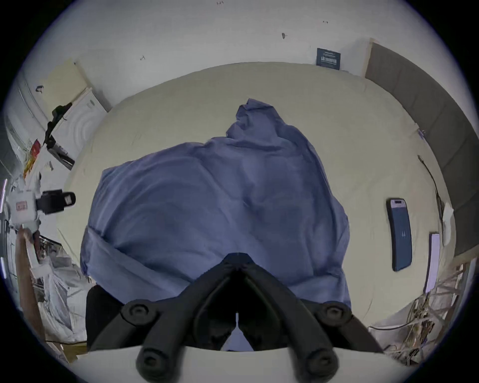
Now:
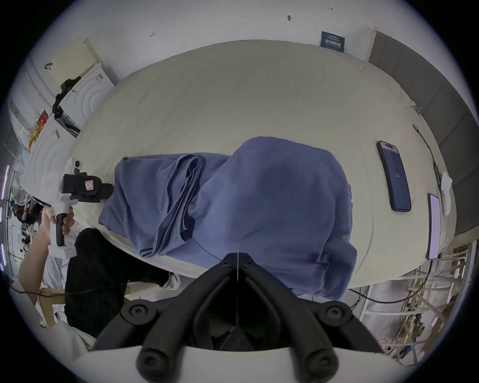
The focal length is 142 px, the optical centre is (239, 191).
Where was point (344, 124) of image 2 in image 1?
[357, 189]
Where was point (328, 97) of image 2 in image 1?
[340, 151]
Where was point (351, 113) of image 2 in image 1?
[363, 168]
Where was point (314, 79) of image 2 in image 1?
[323, 123]
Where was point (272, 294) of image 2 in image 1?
on the gripper
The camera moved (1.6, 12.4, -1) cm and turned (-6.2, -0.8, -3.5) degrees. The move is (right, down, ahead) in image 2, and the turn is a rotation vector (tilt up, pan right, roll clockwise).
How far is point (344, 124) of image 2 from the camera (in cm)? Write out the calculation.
Match in image 1: (357, 189)
Lens distortion: too large to triangulate
Estimated depth ≈ 21.5 cm
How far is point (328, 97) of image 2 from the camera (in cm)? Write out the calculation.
Match in image 1: (340, 151)
Lens distortion: too large to triangulate
Estimated depth ≈ 24.4 cm
